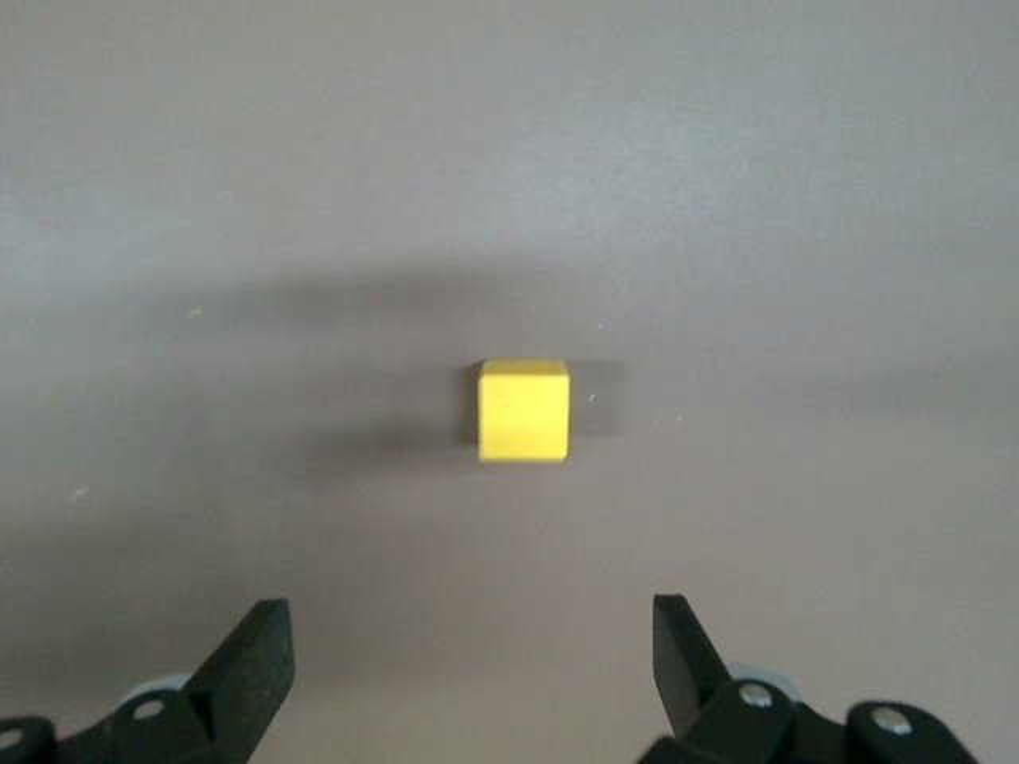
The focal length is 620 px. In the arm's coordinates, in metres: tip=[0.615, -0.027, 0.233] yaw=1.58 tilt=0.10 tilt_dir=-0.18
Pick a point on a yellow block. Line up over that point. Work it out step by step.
Yellow block: pixel (521, 390)
Going straight down, the gripper lands at: (497, 420)
Gap right in the picture ≈ 0.014 m
Gap up in the picture ≈ 0.017 m
Picture right, in the arm's axes = (cos(yaw), sin(yaw)) = (cos(1.58), sin(1.58)) = (-0.009, 1.000)
Picture up, in the arm's axes = (-sin(yaw), cos(yaw)) = (-1.000, -0.009)
Move = gap right × picture right + gap up × picture up = 0.014 × (-0.009, 1.000) + 0.017 × (-1.000, -0.009) = (-0.017, 0.014) m
Goal = tip + move = (0.615, -0.027) + (-0.017, 0.014) = (0.598, -0.013) m
Distance to move = √((-0.017)² + 0.014²) = 0.022 m
Lined up already (within 0.02 m)? 0.022 ≥ 0.02, so no
